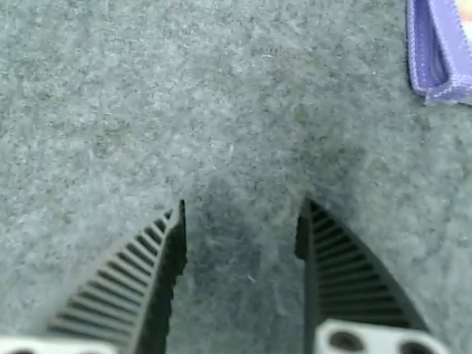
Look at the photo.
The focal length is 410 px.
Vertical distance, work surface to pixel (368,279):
66 millimetres.
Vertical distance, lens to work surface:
157 millimetres.
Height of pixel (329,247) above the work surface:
53 millimetres.
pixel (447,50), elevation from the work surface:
28 millimetres.
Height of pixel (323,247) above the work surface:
53 millimetres.
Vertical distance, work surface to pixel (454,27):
27 millimetres.
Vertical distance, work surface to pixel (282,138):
0 millimetres.
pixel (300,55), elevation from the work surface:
0 millimetres.
